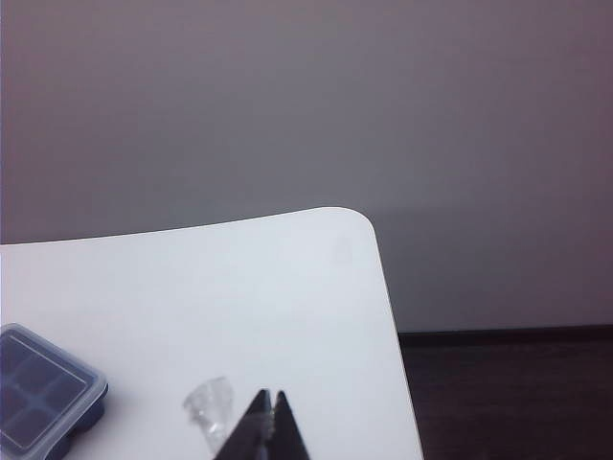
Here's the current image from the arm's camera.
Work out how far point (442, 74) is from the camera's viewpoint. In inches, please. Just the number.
26.2
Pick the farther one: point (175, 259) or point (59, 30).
point (59, 30)
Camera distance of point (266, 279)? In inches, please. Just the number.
16.2
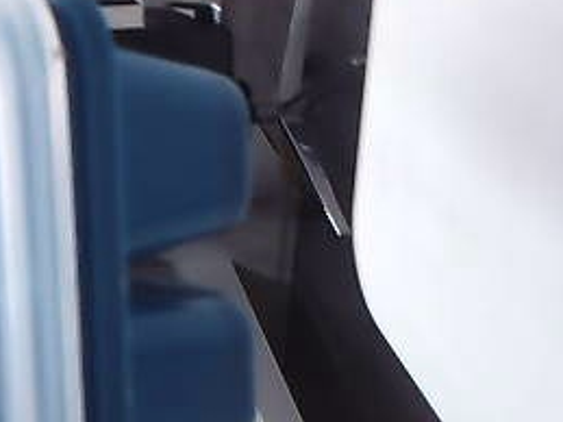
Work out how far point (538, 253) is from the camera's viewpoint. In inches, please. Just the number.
14.3
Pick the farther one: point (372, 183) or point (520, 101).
point (372, 183)
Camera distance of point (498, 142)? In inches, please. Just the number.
15.1
